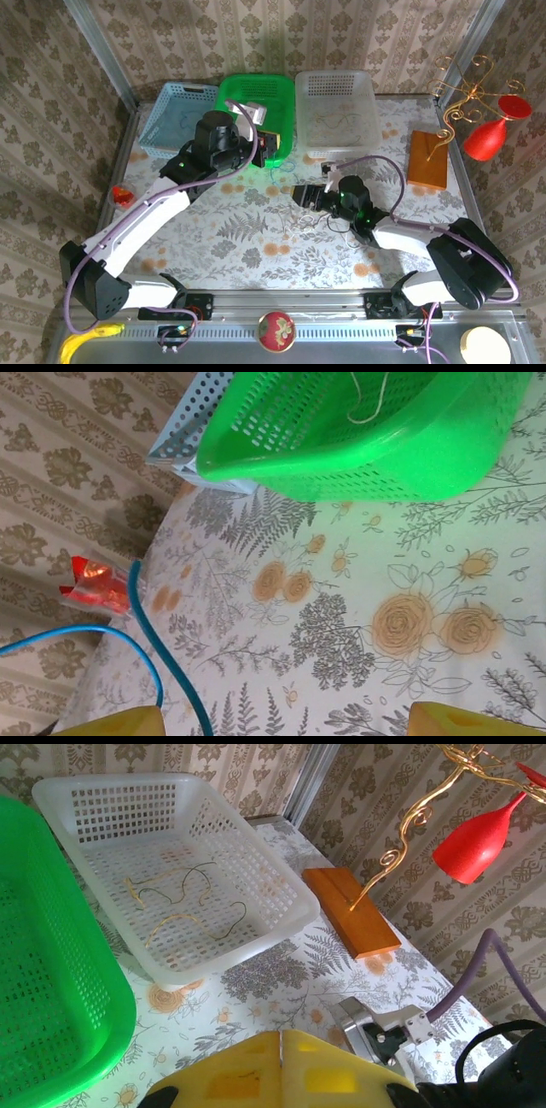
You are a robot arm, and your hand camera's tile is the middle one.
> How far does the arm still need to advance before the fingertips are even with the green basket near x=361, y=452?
About 11.9 cm, forward only.
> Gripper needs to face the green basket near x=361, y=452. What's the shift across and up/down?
Roughly 3.6 cm to the right and 4.5 cm up.
